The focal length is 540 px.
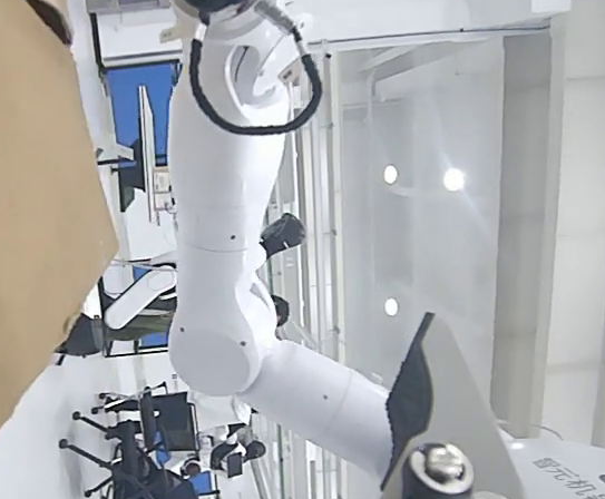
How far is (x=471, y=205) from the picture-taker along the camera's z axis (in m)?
6.25

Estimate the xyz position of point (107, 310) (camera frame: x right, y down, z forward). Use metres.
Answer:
(-1.146, 0.358, 3.040)

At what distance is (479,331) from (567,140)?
2209mm

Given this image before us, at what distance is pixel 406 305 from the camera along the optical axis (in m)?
7.25

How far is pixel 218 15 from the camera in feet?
1.17

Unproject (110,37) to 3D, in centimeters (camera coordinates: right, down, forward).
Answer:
(-179.1, -204.8, 495.4)

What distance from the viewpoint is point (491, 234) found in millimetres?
6139

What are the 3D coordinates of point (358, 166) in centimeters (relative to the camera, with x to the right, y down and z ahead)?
(64.1, -99.4, 694.0)

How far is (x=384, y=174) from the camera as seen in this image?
703.7 cm

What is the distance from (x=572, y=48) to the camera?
4.99 metres

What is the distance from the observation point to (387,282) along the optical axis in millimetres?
7231

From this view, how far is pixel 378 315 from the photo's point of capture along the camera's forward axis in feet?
23.88

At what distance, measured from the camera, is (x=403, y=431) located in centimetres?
10.5
